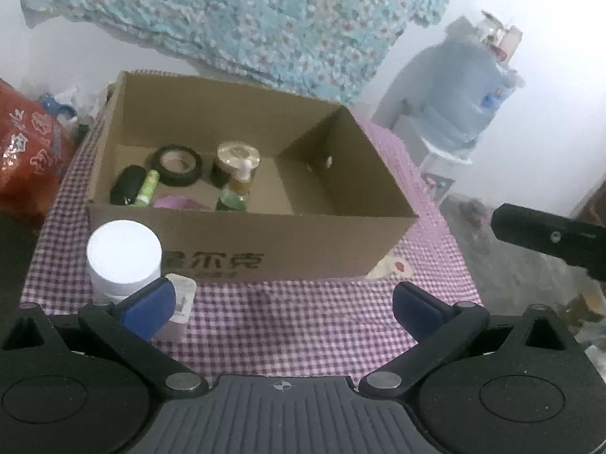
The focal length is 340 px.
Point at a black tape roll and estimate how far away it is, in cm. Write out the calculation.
Location: (178, 165)
Endpoints: (151, 164), (202, 167)
Span in pixels = sqrt((202 - 151)**2 + (167 - 164)**2) = 51 px
Real span ~ 6.1 cm
Depth = focal length * real span / span in pixels = 340 * 6.1 / 51 = 40.7 cm
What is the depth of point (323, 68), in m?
1.031
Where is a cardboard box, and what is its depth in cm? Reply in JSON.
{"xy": [294, 194], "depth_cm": 43.8}
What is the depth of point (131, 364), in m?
0.064
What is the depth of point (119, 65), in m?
0.916
